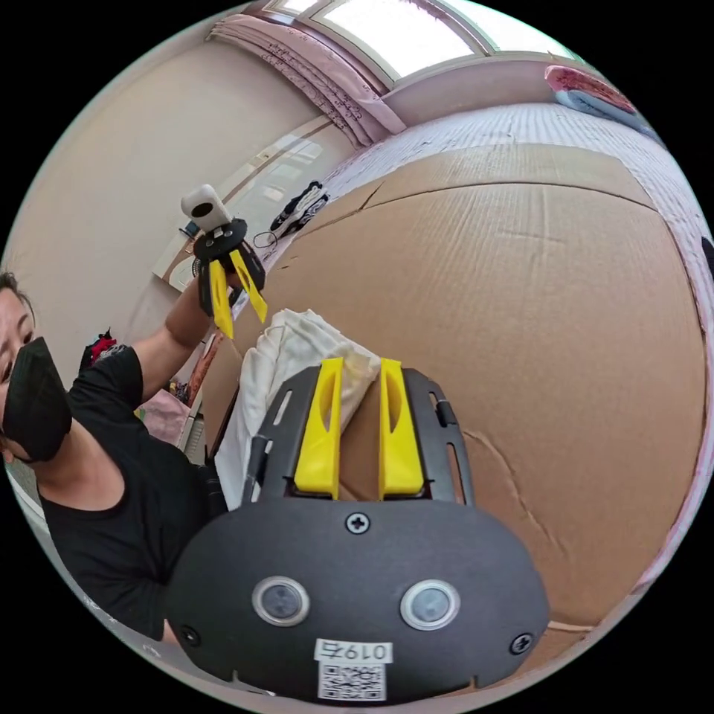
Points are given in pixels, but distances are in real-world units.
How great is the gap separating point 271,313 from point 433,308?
548 mm

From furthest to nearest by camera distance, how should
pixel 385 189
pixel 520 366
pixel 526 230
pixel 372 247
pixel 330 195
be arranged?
pixel 330 195 → pixel 385 189 → pixel 372 247 → pixel 526 230 → pixel 520 366

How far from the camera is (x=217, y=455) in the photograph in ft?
1.489

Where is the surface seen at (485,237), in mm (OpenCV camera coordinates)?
(190, -193, 252)

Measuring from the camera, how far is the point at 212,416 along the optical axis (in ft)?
2.065

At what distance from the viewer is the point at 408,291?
304mm

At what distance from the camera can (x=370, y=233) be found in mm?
475

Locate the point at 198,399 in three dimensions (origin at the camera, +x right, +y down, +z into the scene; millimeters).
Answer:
(-1174, 249, 1248)

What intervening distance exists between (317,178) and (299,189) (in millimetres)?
260

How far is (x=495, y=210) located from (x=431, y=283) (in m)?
0.194

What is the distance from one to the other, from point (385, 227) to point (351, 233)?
142 millimetres

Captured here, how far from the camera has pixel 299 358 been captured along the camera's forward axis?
337mm

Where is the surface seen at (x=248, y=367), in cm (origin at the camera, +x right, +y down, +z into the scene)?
(-21.1, 0.3, 36.7)

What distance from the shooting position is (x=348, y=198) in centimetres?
78.8

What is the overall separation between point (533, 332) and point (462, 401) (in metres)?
0.104

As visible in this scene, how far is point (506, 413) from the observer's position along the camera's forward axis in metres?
0.163

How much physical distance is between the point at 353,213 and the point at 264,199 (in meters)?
1.468

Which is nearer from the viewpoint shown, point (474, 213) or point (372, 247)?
point (474, 213)

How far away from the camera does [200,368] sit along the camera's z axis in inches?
52.27

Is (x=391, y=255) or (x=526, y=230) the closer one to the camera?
(x=526, y=230)

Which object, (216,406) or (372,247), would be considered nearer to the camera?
(372,247)

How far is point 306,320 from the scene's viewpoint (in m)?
0.364

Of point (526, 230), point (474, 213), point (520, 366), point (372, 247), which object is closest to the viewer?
point (520, 366)
